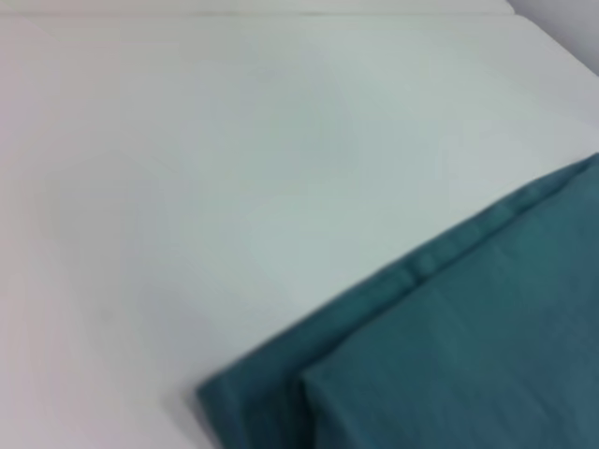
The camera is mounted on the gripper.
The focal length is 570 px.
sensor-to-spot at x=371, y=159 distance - 444 mm.
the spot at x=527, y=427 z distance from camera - 320 mm.
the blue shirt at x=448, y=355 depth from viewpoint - 334 mm.
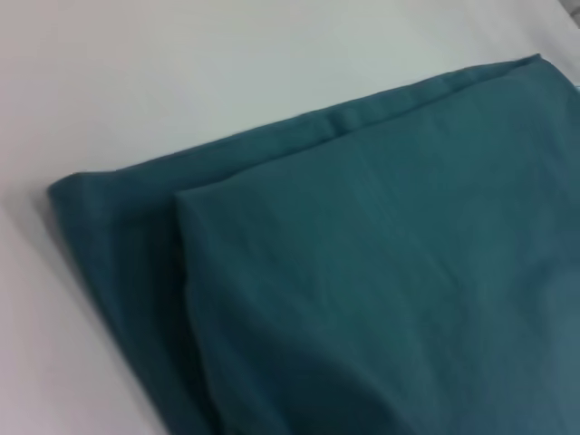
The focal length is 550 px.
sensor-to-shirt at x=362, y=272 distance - 265 mm.
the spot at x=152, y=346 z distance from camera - 196 mm.
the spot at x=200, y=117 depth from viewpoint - 264 mm.
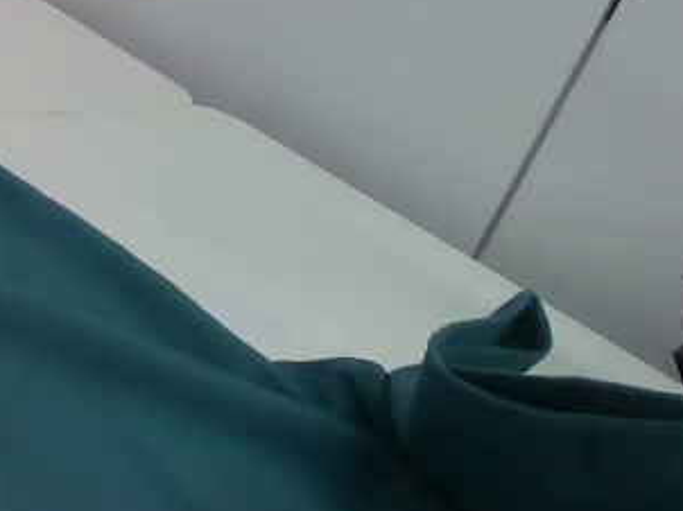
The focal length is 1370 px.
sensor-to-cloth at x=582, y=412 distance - 438 mm.
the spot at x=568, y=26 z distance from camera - 834 mm.
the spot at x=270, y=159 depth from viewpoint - 840 mm.
